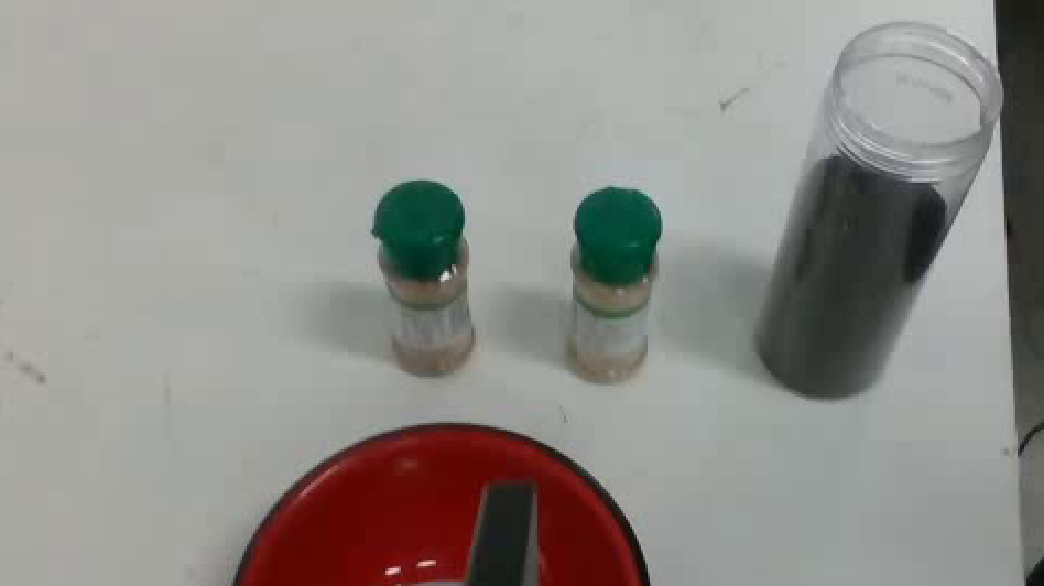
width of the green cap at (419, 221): 1.3 in.
